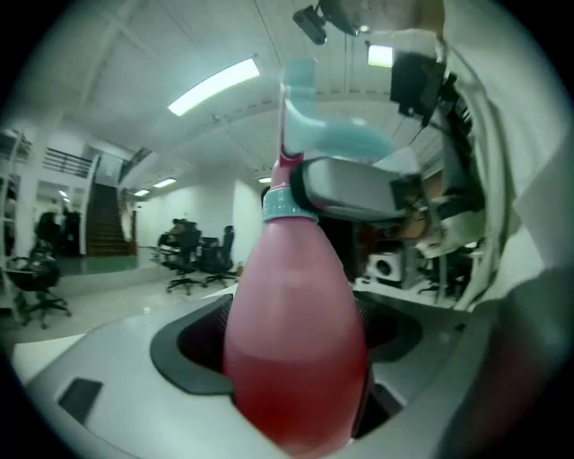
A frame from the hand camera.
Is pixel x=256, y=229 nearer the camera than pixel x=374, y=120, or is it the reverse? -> pixel x=374, y=120
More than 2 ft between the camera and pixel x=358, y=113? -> Yep.
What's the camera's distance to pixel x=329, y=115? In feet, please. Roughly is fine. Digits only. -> 6
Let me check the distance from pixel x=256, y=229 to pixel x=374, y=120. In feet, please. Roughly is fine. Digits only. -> 12
